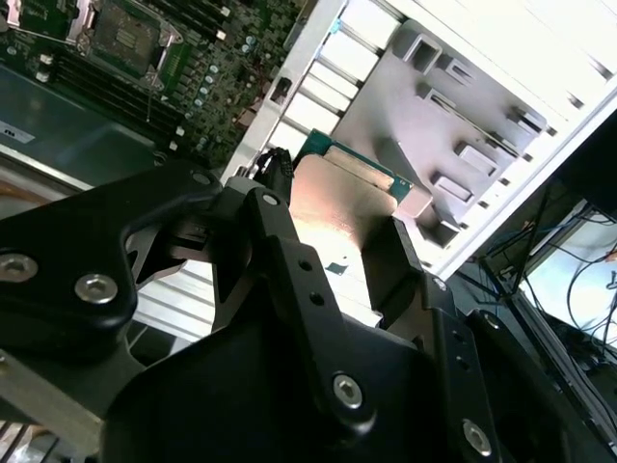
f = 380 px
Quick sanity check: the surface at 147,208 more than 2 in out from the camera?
yes
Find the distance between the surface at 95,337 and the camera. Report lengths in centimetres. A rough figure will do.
6 cm
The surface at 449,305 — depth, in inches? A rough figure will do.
4 in
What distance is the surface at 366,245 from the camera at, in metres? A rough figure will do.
0.16 m
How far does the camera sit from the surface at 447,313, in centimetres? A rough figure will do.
11 cm
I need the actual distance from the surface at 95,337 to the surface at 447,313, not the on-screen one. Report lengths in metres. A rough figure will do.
0.09 m
